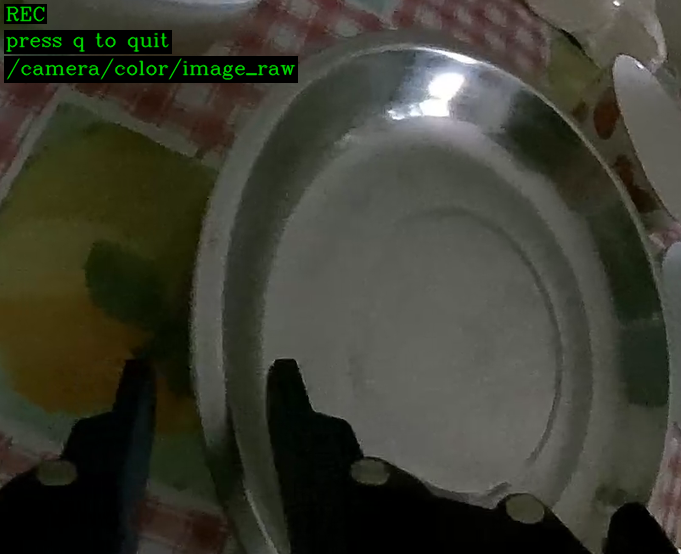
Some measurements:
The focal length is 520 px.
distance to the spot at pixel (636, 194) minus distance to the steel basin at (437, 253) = 0.059 metres
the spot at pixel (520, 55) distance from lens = 0.317 metres
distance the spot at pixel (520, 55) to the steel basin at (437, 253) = 0.200 metres
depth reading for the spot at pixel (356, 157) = 0.189 metres
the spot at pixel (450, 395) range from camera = 0.189 metres
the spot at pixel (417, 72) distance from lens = 0.190 metres
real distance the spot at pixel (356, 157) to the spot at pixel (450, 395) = 0.094 metres
